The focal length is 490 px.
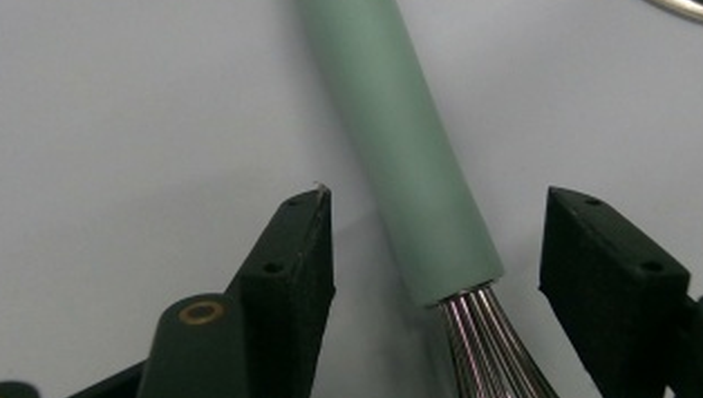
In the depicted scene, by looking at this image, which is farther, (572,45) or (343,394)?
(572,45)

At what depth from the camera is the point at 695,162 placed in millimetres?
137

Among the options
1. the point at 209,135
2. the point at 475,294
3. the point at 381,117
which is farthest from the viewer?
the point at 209,135

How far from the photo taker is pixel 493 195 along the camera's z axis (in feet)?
0.44

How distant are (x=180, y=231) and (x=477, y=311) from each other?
80mm

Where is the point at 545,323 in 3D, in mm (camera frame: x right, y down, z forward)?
(52, 33, 126)

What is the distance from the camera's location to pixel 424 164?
0.11 meters

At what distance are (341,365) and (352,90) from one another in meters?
0.07

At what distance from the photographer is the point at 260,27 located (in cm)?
14.4

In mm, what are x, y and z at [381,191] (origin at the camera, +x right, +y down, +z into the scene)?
(7, -2, 115)

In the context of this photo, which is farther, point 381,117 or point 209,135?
point 209,135

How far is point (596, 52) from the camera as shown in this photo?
0.14 m

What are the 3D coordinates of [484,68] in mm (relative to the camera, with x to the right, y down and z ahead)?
(40, -39, 142)

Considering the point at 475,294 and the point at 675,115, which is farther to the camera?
the point at 675,115

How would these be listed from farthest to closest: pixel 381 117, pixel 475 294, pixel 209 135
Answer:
pixel 209 135
pixel 381 117
pixel 475 294

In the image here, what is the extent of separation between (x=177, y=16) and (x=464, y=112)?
88 mm

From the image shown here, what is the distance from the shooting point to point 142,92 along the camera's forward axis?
13.9 cm

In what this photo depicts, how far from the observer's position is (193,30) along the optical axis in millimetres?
143

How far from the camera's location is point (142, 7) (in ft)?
0.47

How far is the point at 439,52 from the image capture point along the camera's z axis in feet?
0.47

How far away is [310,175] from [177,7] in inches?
2.52

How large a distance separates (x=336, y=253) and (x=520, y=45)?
8.4 cm
